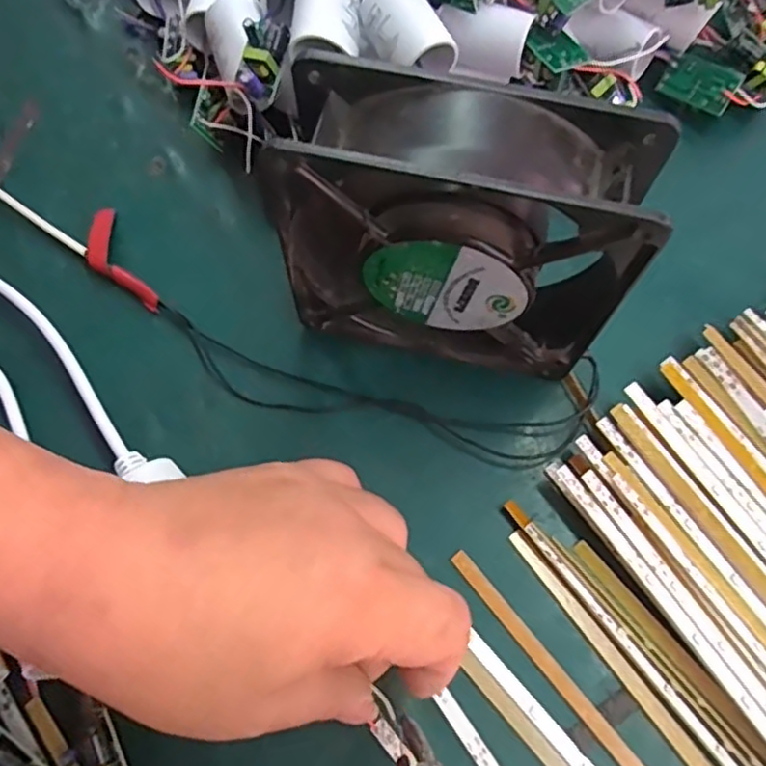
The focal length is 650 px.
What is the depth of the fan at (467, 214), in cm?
24.3
